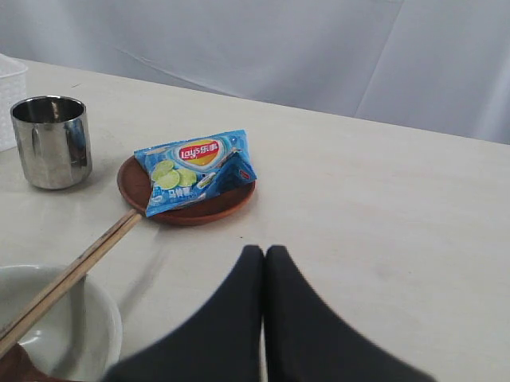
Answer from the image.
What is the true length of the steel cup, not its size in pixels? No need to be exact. 0.10 m.
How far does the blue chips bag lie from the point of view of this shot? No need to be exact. 0.40 m.
